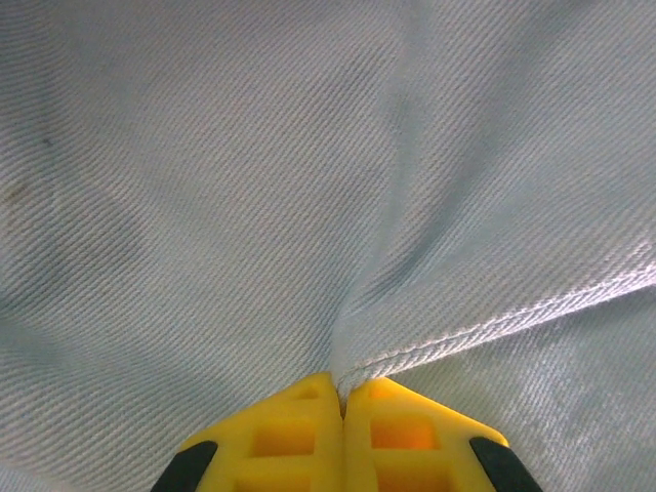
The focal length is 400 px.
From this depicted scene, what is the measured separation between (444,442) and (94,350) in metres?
0.097

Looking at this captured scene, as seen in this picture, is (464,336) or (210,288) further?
(210,288)

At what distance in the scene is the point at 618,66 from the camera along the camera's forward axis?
10.2cm

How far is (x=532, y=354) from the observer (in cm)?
10.5

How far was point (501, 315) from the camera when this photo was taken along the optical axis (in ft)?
0.269

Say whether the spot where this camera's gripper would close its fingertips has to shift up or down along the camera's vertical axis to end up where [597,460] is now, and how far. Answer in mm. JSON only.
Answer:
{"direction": "down", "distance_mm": 22}

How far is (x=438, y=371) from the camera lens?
10.4 centimetres

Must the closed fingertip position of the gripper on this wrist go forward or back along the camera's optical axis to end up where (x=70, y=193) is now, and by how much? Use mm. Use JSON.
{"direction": "forward", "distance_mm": 21}

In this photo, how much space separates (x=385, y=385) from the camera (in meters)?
0.082

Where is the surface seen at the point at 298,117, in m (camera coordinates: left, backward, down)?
(0.009, -0.108, -0.035)

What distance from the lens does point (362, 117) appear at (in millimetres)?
107

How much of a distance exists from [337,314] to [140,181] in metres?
0.066

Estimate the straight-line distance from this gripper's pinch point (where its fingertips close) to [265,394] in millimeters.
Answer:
24

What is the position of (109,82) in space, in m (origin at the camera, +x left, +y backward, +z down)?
(0.063, -0.112, -0.046)

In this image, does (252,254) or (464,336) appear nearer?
(464,336)

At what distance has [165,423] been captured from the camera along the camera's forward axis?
0.102 metres

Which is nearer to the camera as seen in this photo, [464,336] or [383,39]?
[464,336]

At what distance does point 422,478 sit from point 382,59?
0.096 meters

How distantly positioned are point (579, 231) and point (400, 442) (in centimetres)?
5.8

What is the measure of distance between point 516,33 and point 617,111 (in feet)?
0.107

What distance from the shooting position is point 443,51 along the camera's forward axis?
10.4cm

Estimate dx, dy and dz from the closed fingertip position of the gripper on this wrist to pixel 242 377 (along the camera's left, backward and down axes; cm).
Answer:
(2.6, -1.5, 0.0)

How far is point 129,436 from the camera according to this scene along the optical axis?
0.100 meters

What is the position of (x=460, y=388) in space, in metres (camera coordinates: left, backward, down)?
(-0.033, -0.105, 0.037)

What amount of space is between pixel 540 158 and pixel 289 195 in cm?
6.6
